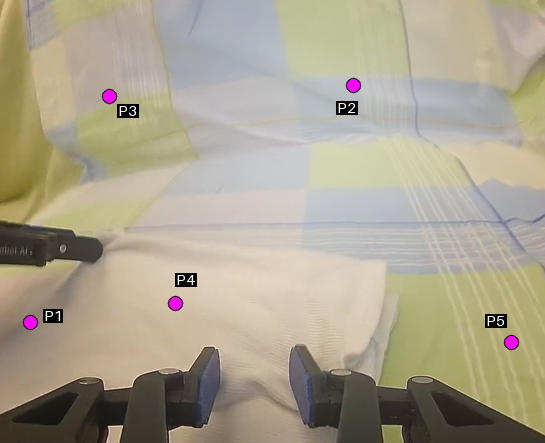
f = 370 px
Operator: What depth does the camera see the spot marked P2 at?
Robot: 0.486 m.
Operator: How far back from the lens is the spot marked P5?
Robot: 0.161 m.
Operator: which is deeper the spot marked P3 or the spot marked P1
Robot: The spot marked P3.
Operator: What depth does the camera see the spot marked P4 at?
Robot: 0.186 m.
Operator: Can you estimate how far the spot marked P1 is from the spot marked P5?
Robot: 0.287 m.
